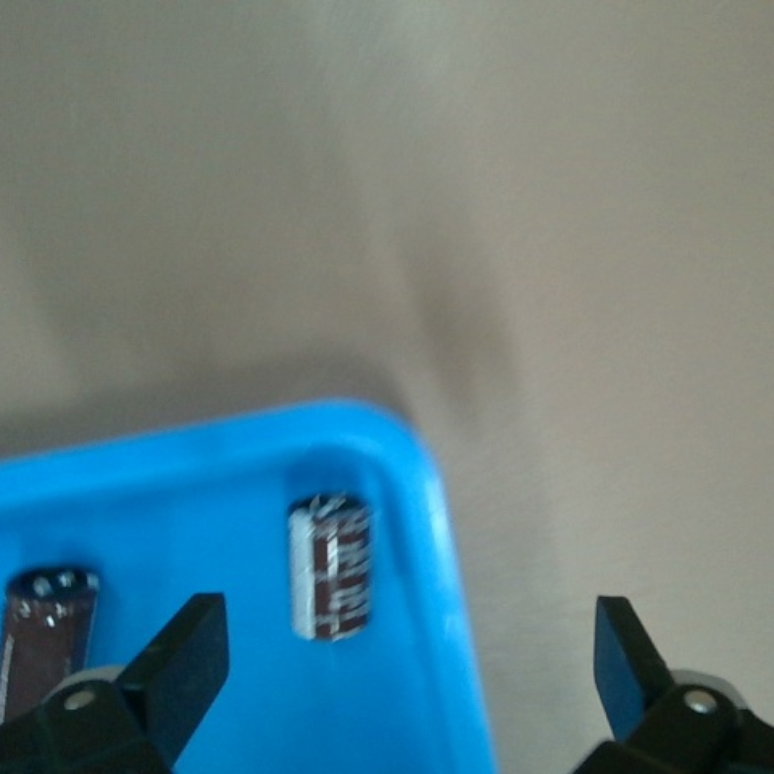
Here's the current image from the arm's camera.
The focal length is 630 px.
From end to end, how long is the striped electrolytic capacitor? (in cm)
close to 4.9 cm
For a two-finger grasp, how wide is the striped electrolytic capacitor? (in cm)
I'd estimate 2.7 cm.
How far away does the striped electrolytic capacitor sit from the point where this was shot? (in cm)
20.8 cm, roughly.
